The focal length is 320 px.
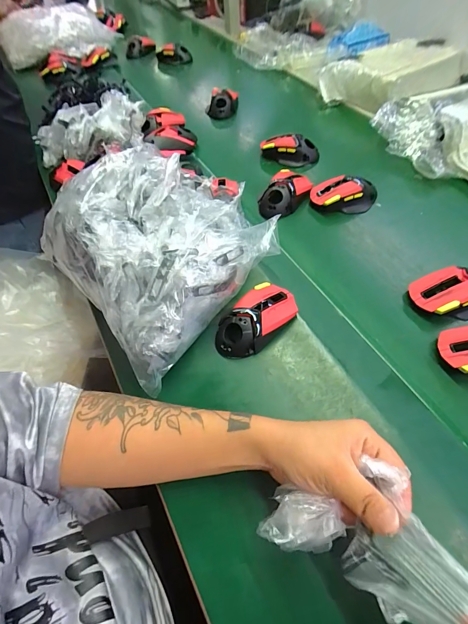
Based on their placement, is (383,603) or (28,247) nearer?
(383,603)

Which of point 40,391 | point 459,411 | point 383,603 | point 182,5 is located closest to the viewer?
point 383,603

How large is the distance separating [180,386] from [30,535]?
187 mm

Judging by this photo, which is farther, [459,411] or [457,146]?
[457,146]

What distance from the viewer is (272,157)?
63.7 centimetres

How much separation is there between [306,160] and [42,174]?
53.9 centimetres

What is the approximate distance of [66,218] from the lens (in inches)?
15.35

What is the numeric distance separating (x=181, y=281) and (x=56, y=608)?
0.304m

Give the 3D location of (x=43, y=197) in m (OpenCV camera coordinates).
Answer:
(-0.404, -0.242, 0.681)

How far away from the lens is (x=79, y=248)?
377 millimetres

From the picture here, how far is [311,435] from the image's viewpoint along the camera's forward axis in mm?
292

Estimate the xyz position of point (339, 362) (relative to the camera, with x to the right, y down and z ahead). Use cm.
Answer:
(13.1, 6.3, 39.8)

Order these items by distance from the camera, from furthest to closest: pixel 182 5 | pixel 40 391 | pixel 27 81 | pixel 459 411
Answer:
pixel 182 5 > pixel 27 81 > pixel 459 411 > pixel 40 391

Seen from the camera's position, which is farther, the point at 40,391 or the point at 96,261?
the point at 96,261

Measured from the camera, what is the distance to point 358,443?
0.922 ft

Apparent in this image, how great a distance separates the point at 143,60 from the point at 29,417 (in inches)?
41.34

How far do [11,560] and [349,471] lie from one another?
0.897ft

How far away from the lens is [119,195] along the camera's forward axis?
0.424 m

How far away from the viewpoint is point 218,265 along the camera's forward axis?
15.03 inches

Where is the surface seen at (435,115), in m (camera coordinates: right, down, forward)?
(0.350, -0.340, 0.556)

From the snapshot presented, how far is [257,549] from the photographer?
307 millimetres

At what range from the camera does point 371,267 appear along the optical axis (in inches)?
18.95

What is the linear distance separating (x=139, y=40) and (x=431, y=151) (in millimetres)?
898
